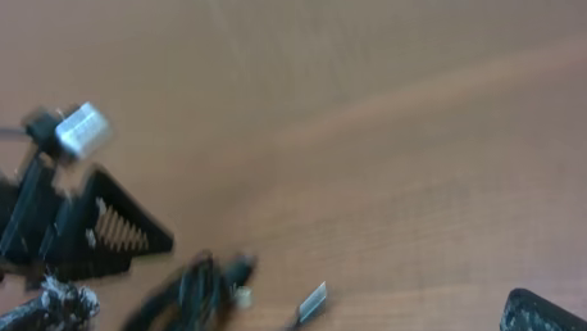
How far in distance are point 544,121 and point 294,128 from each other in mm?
357

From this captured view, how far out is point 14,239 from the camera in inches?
9.88

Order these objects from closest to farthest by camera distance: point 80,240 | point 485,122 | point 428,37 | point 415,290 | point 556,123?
point 80,240 < point 415,290 < point 556,123 < point 485,122 < point 428,37

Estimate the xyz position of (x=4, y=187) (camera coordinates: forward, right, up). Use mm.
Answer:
(272, -187, -14)

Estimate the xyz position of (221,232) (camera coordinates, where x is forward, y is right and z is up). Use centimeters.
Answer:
(49.4, -8.5, -7.9)

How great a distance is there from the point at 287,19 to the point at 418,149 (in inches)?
10.70

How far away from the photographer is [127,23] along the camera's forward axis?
0.655m

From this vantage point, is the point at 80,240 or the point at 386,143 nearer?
the point at 80,240

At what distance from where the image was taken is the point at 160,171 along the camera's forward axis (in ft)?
2.507

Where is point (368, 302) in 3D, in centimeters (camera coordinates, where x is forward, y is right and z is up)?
(31.6, 5.7, -10.3)

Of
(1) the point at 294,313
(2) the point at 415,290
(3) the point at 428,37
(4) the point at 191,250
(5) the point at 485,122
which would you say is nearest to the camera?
(2) the point at 415,290

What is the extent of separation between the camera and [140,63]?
0.688 metres

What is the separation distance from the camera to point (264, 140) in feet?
2.227

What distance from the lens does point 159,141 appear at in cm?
76.7

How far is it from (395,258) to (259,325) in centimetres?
12.4

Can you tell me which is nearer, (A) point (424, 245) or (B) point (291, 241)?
(A) point (424, 245)

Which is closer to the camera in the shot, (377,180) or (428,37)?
(377,180)

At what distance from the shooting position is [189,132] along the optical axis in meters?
0.739

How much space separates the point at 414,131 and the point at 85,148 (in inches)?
14.03

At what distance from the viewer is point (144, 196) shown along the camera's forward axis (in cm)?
69.4

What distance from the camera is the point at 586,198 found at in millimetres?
308

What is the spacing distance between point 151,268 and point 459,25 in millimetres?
490

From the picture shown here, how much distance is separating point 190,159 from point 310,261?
1.409 feet
